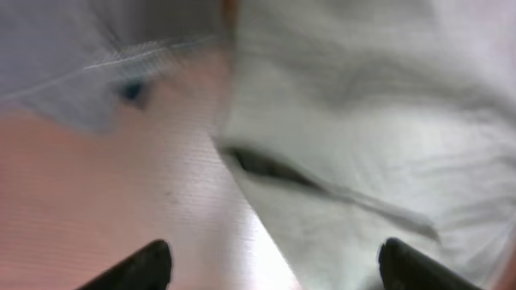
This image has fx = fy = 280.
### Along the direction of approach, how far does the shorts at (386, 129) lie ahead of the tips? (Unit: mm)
130 millimetres

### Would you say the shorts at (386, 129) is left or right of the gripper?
right

